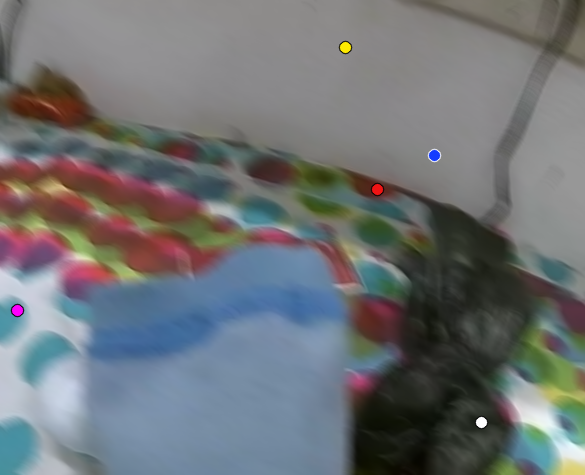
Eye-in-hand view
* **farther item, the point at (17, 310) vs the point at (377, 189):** the point at (377, 189)
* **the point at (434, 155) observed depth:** 261 millimeters
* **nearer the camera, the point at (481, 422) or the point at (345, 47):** the point at (481, 422)
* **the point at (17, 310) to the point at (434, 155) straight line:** 223 millimeters
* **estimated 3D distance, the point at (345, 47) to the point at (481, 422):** 196 millimeters
